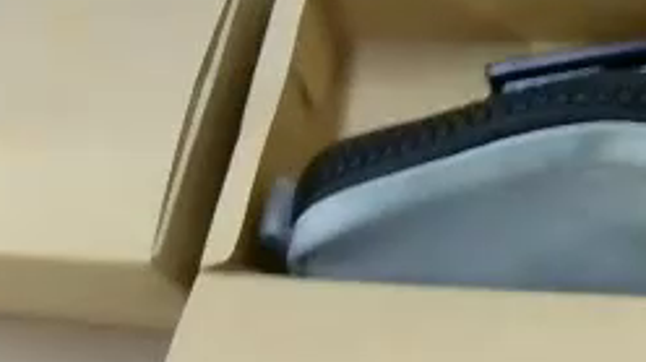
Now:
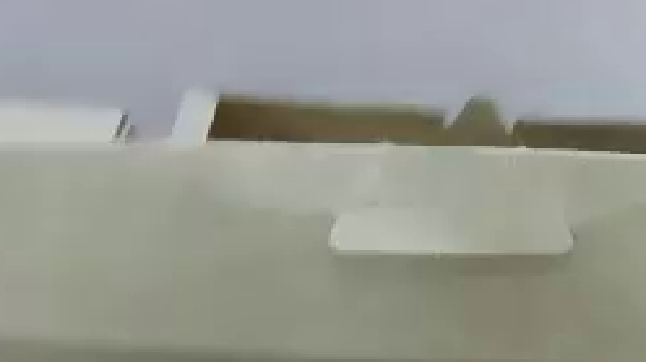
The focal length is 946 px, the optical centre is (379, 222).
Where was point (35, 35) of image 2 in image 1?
out of view
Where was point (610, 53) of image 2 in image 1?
out of view
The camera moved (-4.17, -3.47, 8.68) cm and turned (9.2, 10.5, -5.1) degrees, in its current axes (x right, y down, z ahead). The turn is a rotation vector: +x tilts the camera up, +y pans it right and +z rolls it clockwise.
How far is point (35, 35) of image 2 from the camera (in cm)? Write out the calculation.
Same point in image 1: out of view, so can't triangulate
Depth ≈ 54.1 cm
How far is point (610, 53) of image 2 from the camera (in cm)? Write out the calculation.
Same point in image 1: out of view, so can't triangulate
Depth ≈ 51.9 cm
